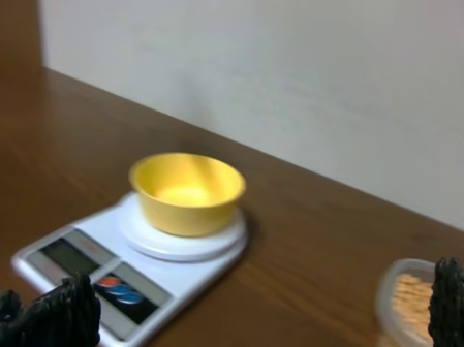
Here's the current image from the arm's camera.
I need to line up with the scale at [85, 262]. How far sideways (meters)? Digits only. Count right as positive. -0.163
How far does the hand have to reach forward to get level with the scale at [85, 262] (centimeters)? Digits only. 18.2
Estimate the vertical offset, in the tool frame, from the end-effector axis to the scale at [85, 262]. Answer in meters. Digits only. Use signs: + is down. 0.127
